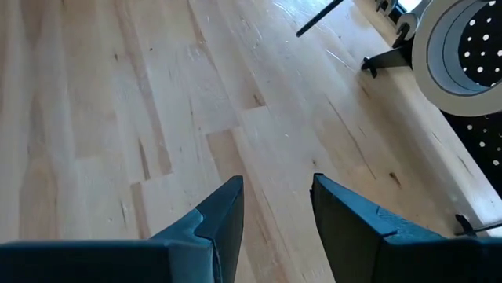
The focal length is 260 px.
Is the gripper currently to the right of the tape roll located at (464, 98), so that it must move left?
No
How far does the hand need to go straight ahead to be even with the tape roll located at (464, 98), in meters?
0.126
